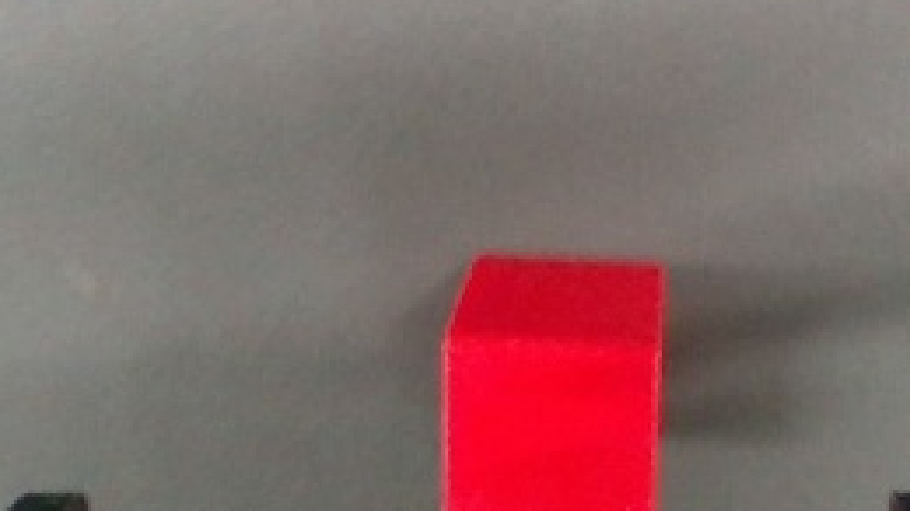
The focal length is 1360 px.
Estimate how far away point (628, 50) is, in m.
0.231
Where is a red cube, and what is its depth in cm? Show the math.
Position in the image: (554, 348)
Edges: (447, 394), (660, 402)
Size in the image = √((660 − 447)² + (402 − 394)²) = 213 px
Actual size ≈ 3.3 cm
Depth = focal length × actual size / size in the image = 1360 × 3.3 / 213 = 21.1 cm
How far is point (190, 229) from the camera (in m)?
0.245
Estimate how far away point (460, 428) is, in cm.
21.1
